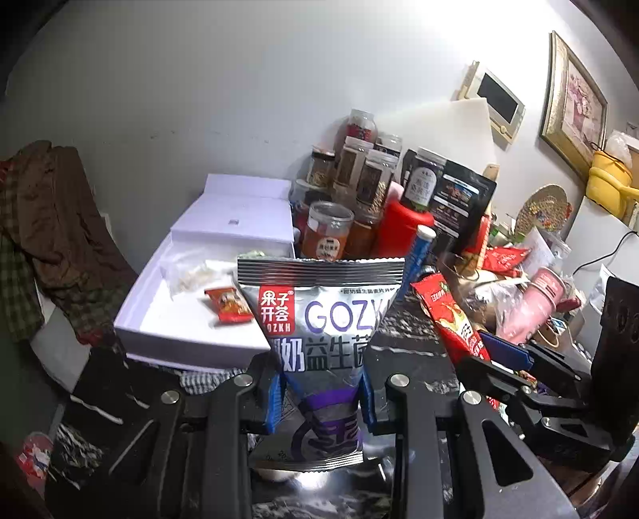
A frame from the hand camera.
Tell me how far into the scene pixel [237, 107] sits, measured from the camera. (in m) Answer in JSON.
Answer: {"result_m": 0.486}
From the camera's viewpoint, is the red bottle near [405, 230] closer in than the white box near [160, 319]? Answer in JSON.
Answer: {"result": false}
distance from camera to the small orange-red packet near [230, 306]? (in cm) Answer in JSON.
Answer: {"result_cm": 30.3}
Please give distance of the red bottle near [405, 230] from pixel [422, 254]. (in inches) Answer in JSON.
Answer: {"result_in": 2.4}
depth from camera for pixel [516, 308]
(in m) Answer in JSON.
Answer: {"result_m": 0.344}
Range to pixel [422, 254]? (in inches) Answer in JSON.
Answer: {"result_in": 15.5}
